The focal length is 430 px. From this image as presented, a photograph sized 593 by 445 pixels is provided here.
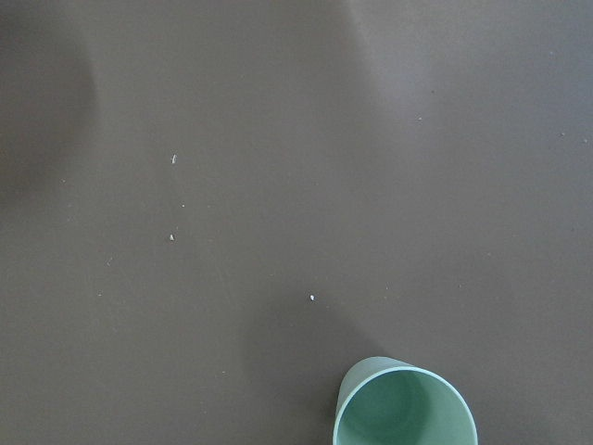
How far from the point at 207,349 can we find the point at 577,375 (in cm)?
26.8

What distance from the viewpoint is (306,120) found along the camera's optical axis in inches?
13.04

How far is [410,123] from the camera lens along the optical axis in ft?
1.081

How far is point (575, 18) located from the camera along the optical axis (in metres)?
0.337

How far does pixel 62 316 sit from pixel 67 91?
174 mm

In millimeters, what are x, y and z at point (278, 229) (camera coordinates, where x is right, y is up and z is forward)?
(-14, -3, 323)

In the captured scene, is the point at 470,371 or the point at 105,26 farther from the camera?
the point at 105,26

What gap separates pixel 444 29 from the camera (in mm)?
337

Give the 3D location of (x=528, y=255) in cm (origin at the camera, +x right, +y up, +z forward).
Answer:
(17.1, -2.2, 31.8)

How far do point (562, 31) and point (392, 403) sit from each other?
31.3 cm

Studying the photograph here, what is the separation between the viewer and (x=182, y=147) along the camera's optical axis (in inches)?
13.02

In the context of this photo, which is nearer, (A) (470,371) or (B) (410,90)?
(A) (470,371)

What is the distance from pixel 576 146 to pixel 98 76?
1.222 ft

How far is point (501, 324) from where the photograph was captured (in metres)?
0.313

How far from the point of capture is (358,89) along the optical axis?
33.3 cm

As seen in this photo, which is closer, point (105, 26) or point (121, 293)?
point (121, 293)

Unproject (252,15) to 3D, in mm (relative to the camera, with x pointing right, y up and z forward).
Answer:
(-35, 166, 341)

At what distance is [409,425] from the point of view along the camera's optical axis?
0.298 meters

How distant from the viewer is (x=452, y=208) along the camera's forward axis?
0.322 meters

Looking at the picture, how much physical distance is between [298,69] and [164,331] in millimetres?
223
